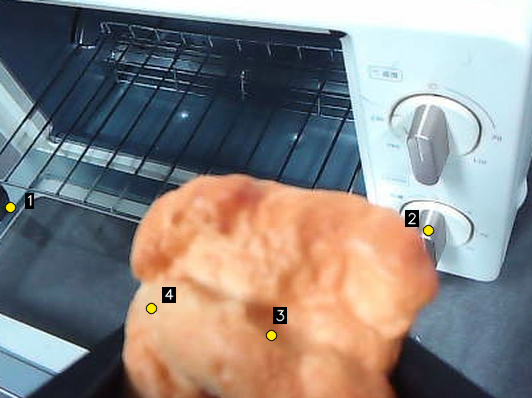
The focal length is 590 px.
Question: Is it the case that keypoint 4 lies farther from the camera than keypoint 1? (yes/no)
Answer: no

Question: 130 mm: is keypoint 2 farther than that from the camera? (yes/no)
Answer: yes

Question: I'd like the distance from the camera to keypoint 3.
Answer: 92 mm

